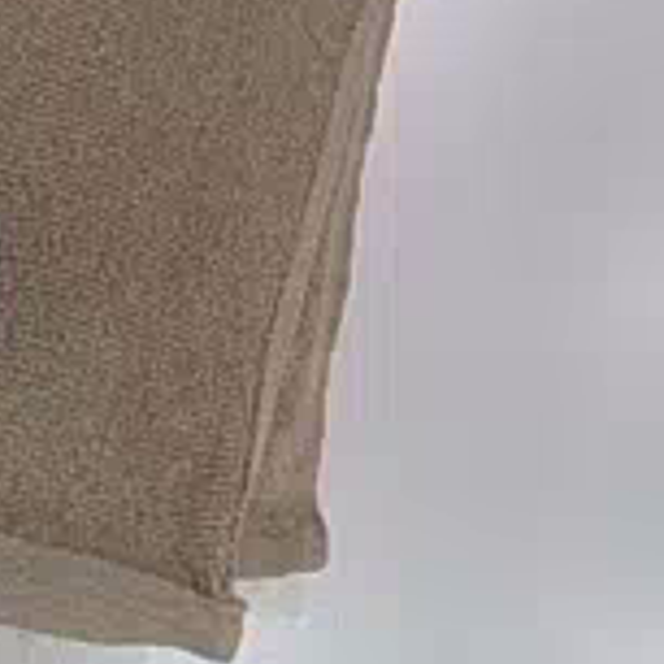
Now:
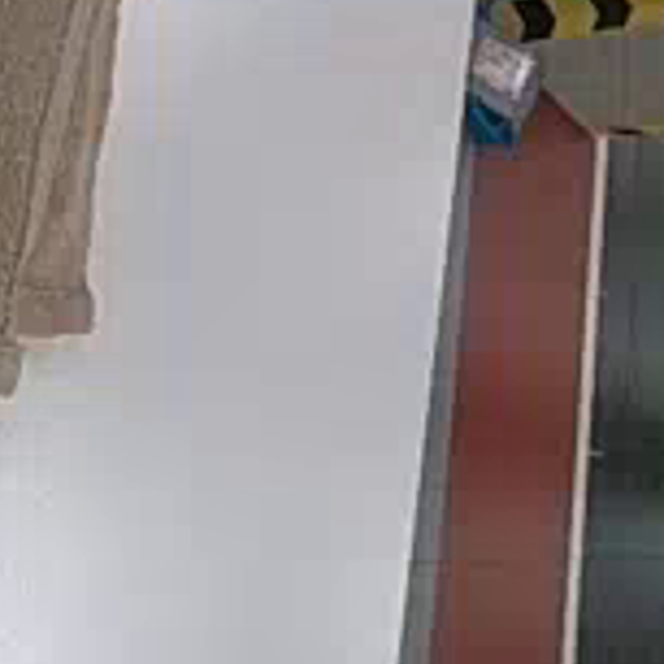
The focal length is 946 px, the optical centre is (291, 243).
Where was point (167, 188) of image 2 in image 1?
[392, 347]
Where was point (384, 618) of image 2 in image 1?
out of view
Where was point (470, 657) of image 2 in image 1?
out of view
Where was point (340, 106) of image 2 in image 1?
[591, 235]
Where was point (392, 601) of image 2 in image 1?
out of view
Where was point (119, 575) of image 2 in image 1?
out of view
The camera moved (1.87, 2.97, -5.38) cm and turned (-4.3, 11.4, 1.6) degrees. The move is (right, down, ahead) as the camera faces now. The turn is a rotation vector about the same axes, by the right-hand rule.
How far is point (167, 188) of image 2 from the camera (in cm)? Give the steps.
In image 1: (392, 347)
Lens distortion: small
Without the rotation = (392, 347) rotated by (4.3, -11.4, -1.6) degrees = (205, 275)
Disparity in y = 275 - 188 = 87 px
Pixels from centre = 275 - 243 = 32 px
Depth = (focal length * move down - pixels from centre * move ahead) / disparity = (946 * 2.97 - 32 * (-5.38)) / 87 = (2809.62 - (-172.16)) / 87 = 2981.78 / 87 = 34.3 cm
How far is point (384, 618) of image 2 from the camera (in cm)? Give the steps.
In image 1: out of view, so can't triangulate
Depth by eye: about 44.8 cm
